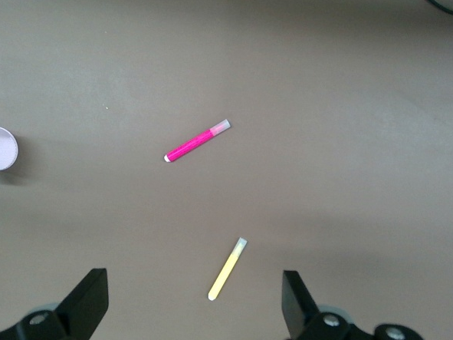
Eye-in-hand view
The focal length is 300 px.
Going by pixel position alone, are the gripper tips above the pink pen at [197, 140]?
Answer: no
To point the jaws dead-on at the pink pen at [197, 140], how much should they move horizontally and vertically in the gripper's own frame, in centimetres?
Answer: 2 centimetres left and 7 centimetres up
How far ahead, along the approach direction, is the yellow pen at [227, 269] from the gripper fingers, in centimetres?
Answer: 38 centimetres
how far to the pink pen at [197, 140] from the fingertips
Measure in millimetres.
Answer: 394 millimetres
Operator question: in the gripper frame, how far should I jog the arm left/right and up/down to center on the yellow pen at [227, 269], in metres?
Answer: 0.03 metres right and 0.18 metres down
